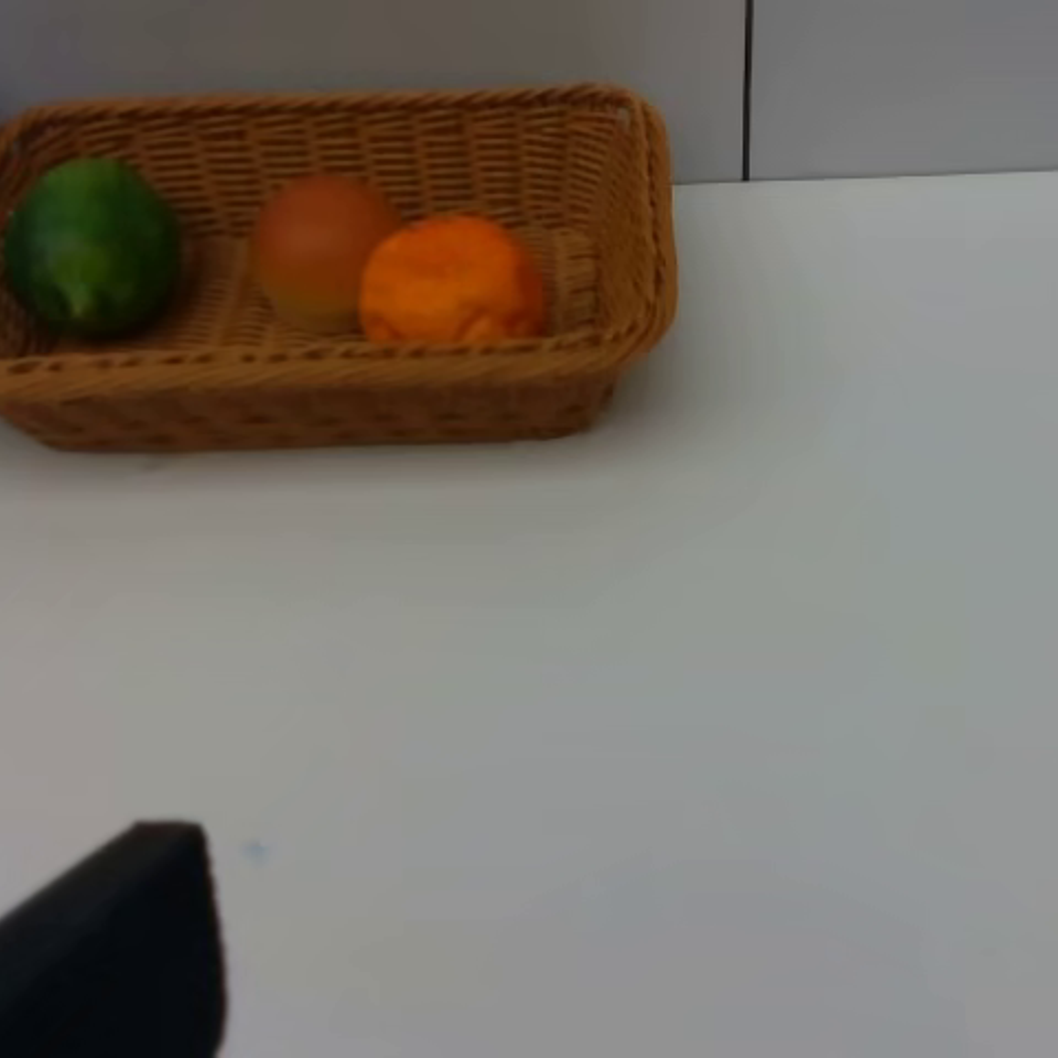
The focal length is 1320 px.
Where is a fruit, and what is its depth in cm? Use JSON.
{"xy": [93, 232], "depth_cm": 53.7}
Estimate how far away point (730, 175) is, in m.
0.67
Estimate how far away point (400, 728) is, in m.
0.45
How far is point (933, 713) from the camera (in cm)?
45.0
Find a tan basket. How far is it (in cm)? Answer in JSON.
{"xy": [558, 164], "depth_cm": 62.1}
